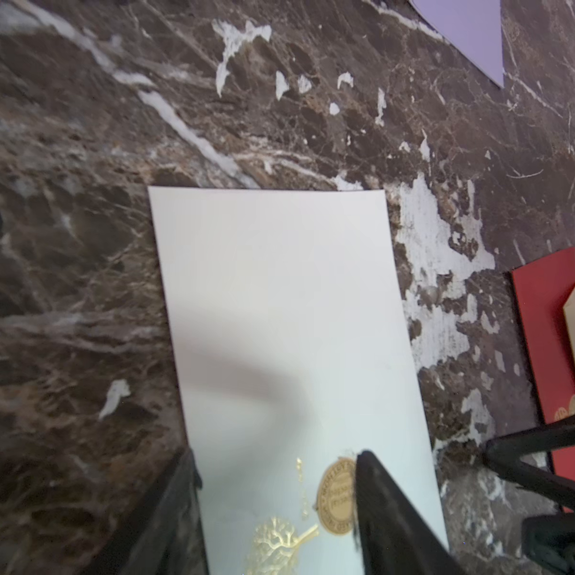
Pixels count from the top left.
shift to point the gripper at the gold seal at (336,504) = 2 centimetres right; 4 centimetres down
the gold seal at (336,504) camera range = 12 centimetres
